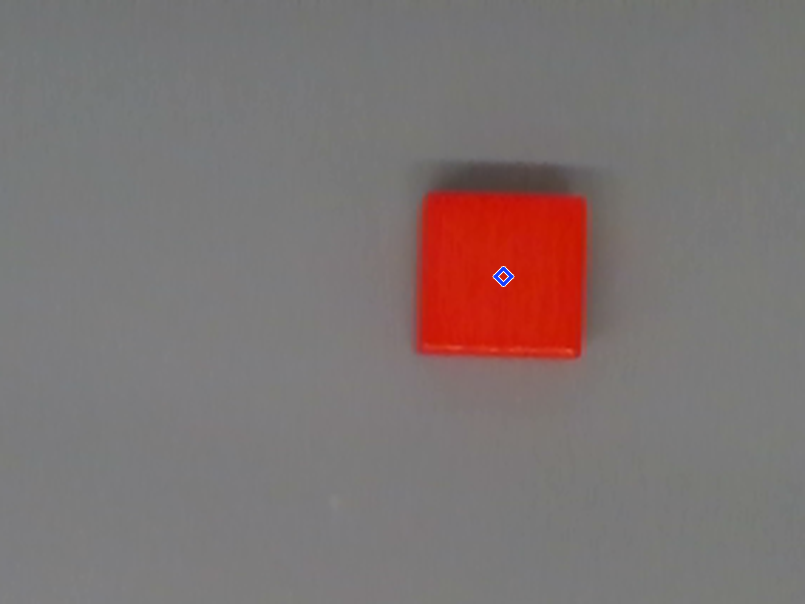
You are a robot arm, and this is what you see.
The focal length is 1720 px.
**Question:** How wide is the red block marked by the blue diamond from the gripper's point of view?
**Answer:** Probably around 4.3 centimeters.

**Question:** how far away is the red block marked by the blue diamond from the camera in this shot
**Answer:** About 46.4 centimeters from the camera.

